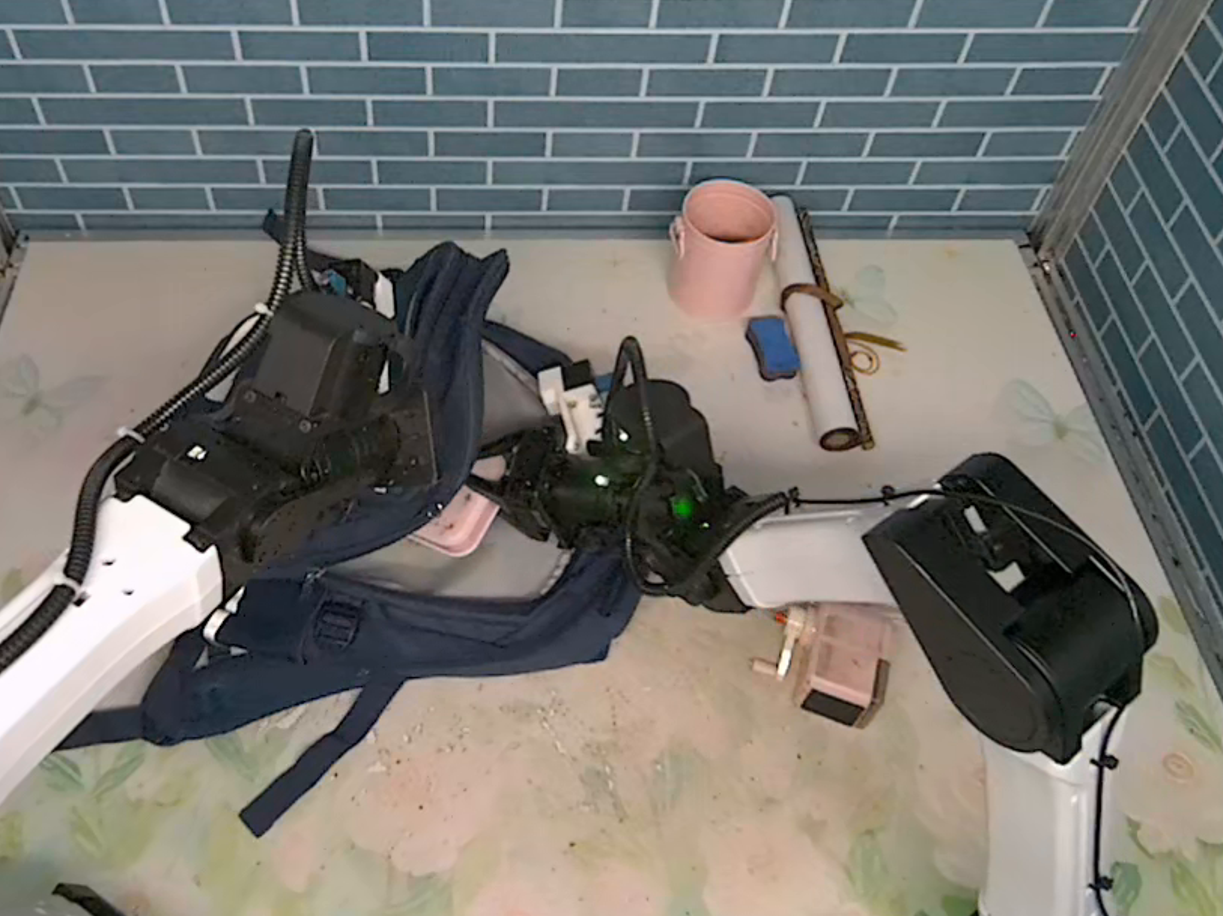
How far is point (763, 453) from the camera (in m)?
1.064
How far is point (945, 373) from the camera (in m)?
1.124
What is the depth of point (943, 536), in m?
0.560
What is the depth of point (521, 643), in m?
0.875
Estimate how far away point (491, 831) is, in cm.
83.8
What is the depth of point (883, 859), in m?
0.828
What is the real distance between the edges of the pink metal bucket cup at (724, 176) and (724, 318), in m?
0.148
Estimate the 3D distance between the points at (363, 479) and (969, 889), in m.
0.560
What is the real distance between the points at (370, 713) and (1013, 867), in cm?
47.2
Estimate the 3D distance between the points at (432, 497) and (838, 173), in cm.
66.5
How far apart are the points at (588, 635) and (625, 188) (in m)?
0.541
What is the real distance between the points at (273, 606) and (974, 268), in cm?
83.8
